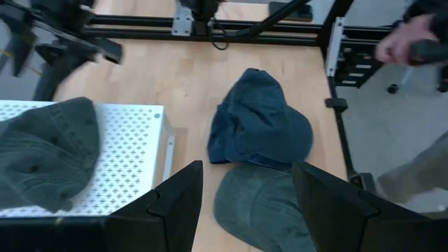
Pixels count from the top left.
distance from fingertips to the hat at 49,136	36 cm
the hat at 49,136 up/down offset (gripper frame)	down by 7 cm
